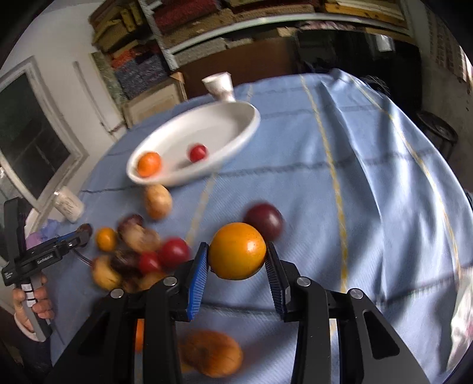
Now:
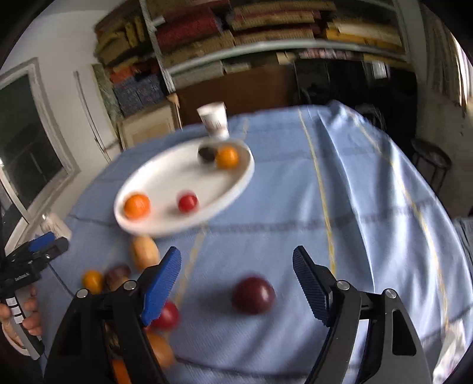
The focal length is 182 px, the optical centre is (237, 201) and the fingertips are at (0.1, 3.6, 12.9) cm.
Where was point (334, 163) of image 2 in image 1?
[335, 116]
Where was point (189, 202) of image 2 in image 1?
[199, 152]
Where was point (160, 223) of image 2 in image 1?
[172, 174]
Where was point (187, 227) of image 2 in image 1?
[197, 174]
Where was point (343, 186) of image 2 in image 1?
[344, 133]
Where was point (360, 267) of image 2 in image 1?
[365, 202]
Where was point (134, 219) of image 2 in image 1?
[147, 175]
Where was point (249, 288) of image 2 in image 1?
[259, 213]
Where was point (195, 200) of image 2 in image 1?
[204, 149]
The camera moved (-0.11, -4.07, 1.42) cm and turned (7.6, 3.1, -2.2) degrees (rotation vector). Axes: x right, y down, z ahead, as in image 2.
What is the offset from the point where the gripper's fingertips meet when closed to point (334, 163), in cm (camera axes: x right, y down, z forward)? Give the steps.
Same point in image 1: (335, 116)
Lens distortion: too large to triangulate
Depth ≈ 26.2 cm
Right of the camera ≈ 15.6 cm
Down from the camera ≈ -6.2 cm
From the fingertips = (right, down, depth) - fingertips = (15.6, -6.2, 26.2) - (0.1, 3.6, 12.9) = (15.5, -9.8, 13.3) cm
Between the fingers? no
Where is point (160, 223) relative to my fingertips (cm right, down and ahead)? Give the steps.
Same point in image 1: (172, 174)
Lens distortion: too large to triangulate
Depth ≈ 25.3 cm
Right of the camera ≈ -11.5 cm
Down from the camera ≈ 3.3 cm
From the fingertips = (right, down, depth) - fingertips = (-11.5, 3.3, 25.3) - (0.1, 3.6, 12.9) = (-11.6, -0.3, 12.4) cm
Between the fingers? no
